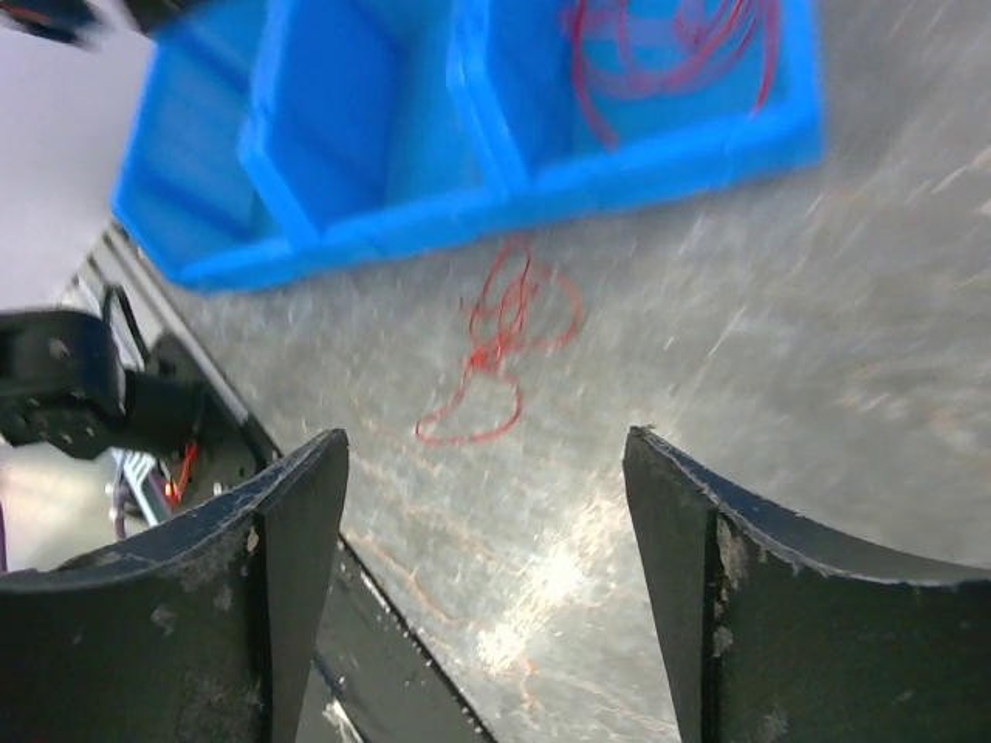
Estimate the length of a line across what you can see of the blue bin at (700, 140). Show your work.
Real size ~ 16.4 cm
Edge pixels: (460, 112), (819, 112)
Size in the image = 819 - 460 = 359 px
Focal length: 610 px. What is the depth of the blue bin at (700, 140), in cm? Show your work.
Distance from the camera = focal length * real size / size in the image = 610 * 16.4 / 359 = 27.9 cm
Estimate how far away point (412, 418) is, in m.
0.390
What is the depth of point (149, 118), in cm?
45.4
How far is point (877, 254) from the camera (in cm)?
28.5
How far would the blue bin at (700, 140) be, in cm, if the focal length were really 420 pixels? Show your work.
Distance from the camera = focal length * real size / size in the image = 420 * 16.4 / 359 = 19.2 cm
